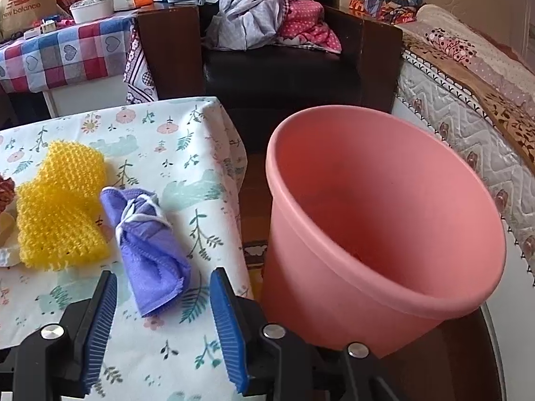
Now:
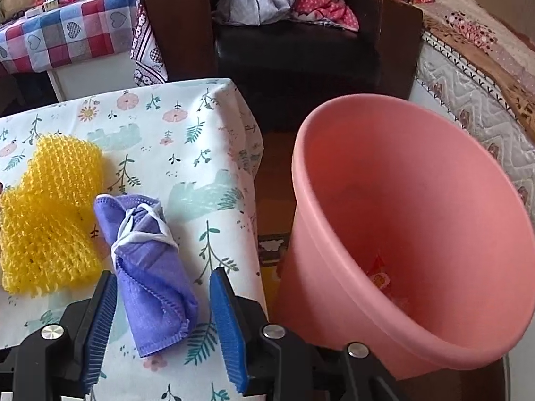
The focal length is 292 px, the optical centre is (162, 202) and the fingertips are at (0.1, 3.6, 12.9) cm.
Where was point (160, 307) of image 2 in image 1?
[159, 272]
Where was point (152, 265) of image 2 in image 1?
[151, 236]
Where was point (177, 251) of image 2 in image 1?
[171, 231]
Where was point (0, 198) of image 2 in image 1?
[16, 190]
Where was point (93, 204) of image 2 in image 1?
[100, 195]
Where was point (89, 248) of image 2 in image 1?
[96, 231]
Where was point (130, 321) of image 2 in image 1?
[133, 287]
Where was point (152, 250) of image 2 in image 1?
[151, 226]
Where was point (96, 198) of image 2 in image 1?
[102, 190]
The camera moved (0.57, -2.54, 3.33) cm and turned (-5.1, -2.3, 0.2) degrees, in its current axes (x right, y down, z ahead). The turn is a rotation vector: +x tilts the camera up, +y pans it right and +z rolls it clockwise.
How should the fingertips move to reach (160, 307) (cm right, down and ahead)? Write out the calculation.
Same point in image 1: (159, 272)
Lens distortion: small
Without the rotation = (159, 272) rotated by (5.1, 2.3, -0.2) degrees = (171, 245)
Disparity in y = 245 - 307 = -62 px
Pixels from centre = 245 - 202 = 43 px
Depth = (focal length * move down - pixels from centre * move ahead) / disparity = (292 * (-2.54) - 43 * 3.33) / (-62) = (-741.68 - 143.19) / (-62) = -884.87 / (-62) = 14.3 cm
Right of the camera: about -0.1 cm
Down from the camera: about 5.4 cm
From the fingertips = (right, down, depth) - fingertips = (-0.1, 5.4, 14.3) - (0.1, 3.6, 12.9) = (-0.2, 1.8, 1.4) cm
Would closing now pinch that exact spot? no
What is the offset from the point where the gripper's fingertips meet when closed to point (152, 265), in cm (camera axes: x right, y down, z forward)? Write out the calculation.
Same point in image 1: (151, 236)
Lens distortion: small
Without the rotation = (151, 236) rotated by (5.1, 2.3, -0.2) degrees = (163, 210)
Disparity in y = 210 - 265 = -55 px
Pixels from centre = 210 - 202 = 8 px
Depth = (focal length * move down - pixels from centre * move ahead) / disparity = (292 * (-2.54) - 8 * 3.33) / (-55) = (-741.68 - 26.64) / (-55) = -768.32 / (-55) = 14.0 cm
Right of the camera = (x - centre x) * depth / focal length = (152 - 162) * 14.0 / 292 = -0.5 cm
Down from the camera = (y - centre y) * depth / focal length = (265 - 202) * 14.0 / 292 = 3.0 cm
From the fingertips = (right, down, depth) - fingertips = (-0.5, 3.0, 14.0) - (0.1, 3.6, 12.9) = (-0.6, -0.6, 1.1) cm
Would closing now pinch that exact spot? maybe
